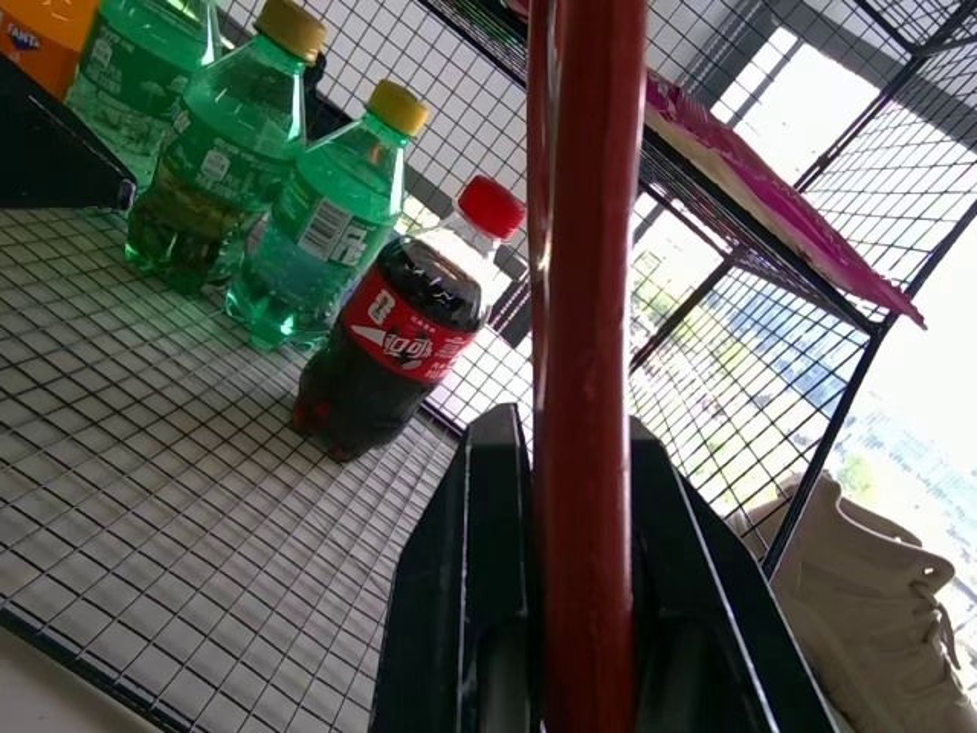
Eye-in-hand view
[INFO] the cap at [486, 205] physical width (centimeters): 2.9
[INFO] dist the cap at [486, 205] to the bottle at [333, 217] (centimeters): 8.3
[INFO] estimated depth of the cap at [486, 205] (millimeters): 264
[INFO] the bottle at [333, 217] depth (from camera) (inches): 11.7
